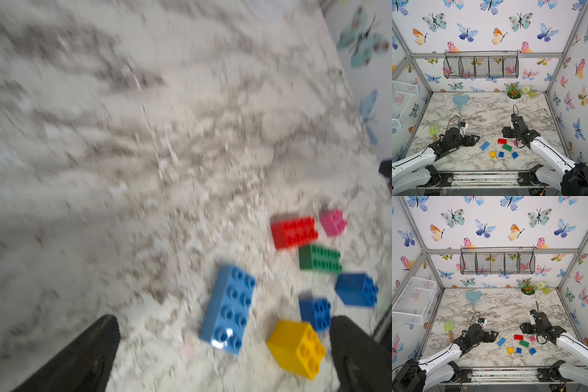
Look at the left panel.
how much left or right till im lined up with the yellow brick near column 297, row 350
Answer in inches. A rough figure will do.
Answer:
Right: 3 inches.
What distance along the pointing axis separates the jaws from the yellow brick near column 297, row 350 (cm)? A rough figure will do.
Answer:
About 6 centimeters.
